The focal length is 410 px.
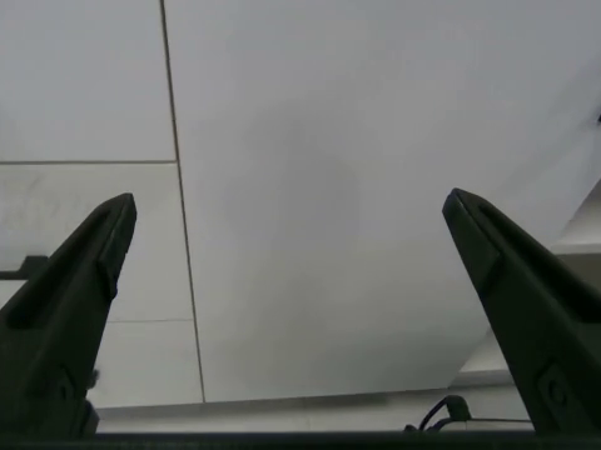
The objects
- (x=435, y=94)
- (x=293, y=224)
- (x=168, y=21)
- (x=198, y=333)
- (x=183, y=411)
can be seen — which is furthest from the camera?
(x=183, y=411)

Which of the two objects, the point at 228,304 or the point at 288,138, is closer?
the point at 288,138

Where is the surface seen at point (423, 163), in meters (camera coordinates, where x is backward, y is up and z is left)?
(-0.363, 0.053, -0.105)

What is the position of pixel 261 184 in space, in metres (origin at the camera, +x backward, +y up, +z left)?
(-0.351, 0.035, 0.035)

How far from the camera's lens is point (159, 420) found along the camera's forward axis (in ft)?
2.159

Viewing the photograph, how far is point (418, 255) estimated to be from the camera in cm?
44.2

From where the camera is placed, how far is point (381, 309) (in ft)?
1.636

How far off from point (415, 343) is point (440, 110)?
1.117ft

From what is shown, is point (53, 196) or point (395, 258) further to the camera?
point (395, 258)

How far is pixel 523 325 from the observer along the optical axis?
95 millimetres

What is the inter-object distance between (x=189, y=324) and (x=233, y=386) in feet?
0.527

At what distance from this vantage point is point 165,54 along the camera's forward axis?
268mm

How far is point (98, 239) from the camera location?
3.93 inches

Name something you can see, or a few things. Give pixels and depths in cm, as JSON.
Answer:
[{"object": "closed door", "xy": [367, 188], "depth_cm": 37.2}]

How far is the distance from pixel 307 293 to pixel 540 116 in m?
0.271

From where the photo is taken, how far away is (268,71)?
0.944 feet

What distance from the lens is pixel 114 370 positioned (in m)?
0.508

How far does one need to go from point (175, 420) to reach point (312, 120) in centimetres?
57.6
